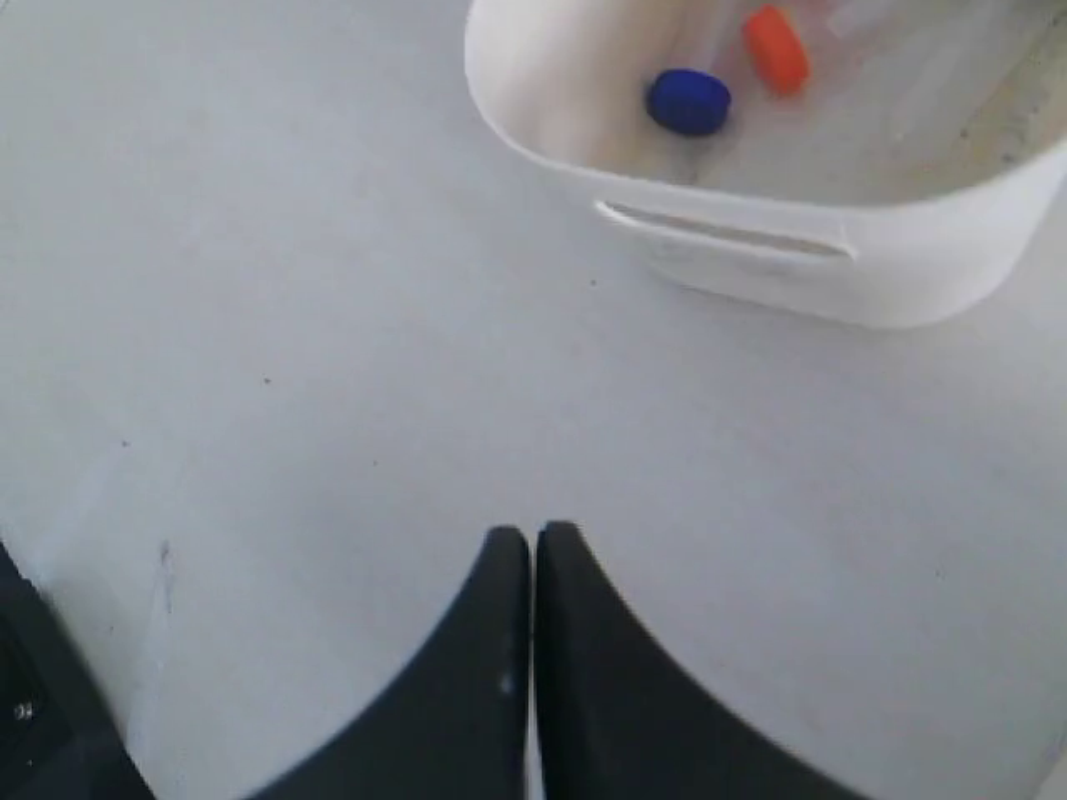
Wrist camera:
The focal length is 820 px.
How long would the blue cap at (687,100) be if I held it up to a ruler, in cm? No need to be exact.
~4 centimetres
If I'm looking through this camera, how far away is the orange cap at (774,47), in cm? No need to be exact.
~35 centimetres
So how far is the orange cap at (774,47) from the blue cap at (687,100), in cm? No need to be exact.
~4 centimetres
